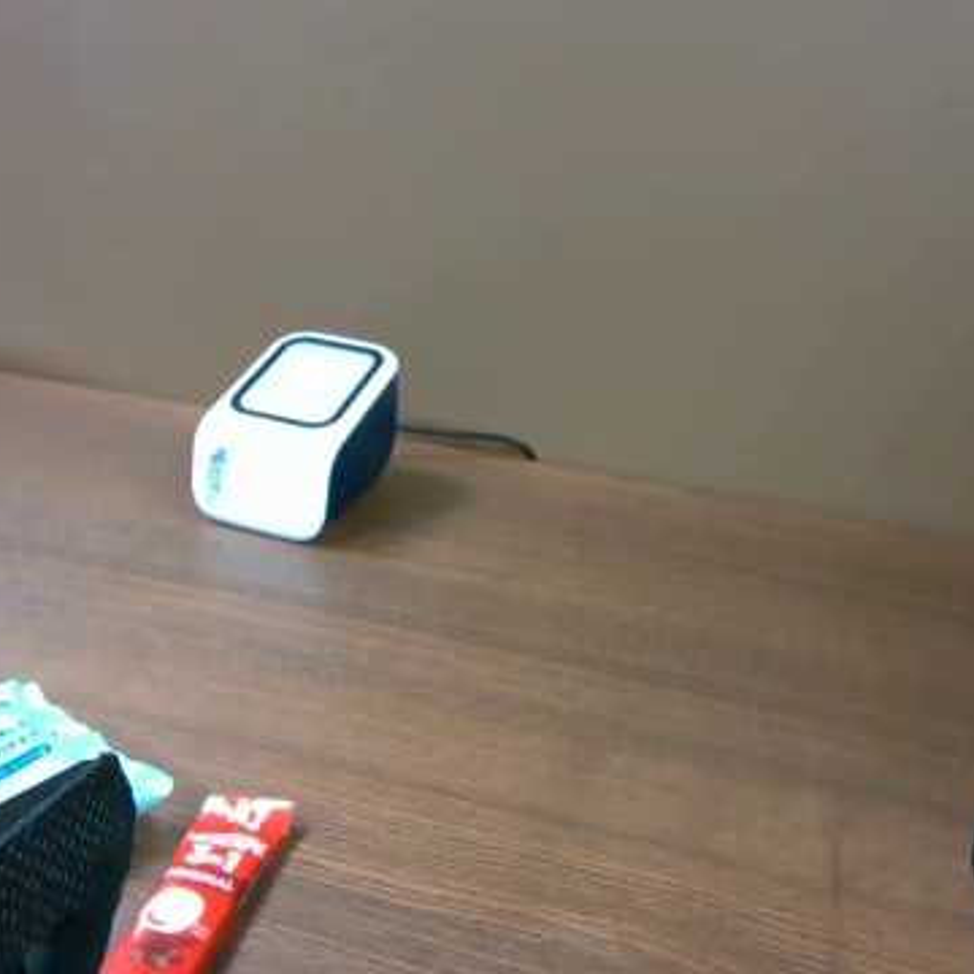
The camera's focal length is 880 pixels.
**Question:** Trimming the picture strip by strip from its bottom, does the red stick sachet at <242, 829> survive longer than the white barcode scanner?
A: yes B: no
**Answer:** B

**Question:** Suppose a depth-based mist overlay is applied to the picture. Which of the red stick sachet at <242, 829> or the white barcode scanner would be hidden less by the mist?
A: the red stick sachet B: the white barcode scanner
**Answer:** A

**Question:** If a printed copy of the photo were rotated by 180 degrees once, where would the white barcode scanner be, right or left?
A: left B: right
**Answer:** B

